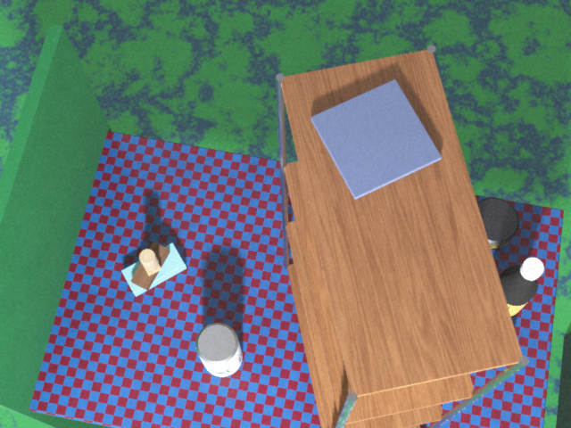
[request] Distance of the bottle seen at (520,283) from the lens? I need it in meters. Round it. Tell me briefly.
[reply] Close to 1.3 m.
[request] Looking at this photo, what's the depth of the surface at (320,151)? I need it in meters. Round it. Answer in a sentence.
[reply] It's 0.9 m away.
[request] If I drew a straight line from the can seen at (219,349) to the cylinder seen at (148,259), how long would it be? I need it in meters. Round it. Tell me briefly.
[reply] 0.2 m or so.
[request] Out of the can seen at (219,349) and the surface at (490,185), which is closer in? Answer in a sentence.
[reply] The can seen at (219,349) sits closer.
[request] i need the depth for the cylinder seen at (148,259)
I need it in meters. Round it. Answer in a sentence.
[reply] It's 1.4 m away.
